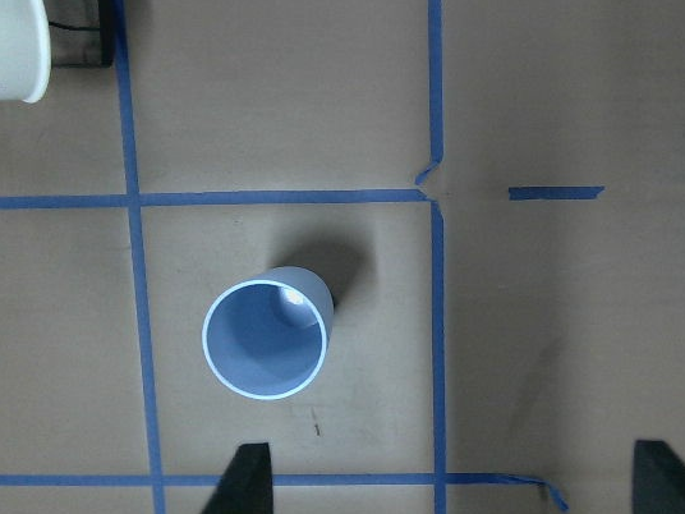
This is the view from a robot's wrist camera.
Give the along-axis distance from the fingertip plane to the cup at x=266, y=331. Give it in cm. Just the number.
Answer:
29.9
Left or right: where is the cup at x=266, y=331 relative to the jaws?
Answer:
left
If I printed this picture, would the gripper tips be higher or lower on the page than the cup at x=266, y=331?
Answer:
lower
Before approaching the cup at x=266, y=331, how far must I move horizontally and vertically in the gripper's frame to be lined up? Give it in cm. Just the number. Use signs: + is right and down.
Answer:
-12.5, 5.0
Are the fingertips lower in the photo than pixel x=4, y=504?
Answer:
no
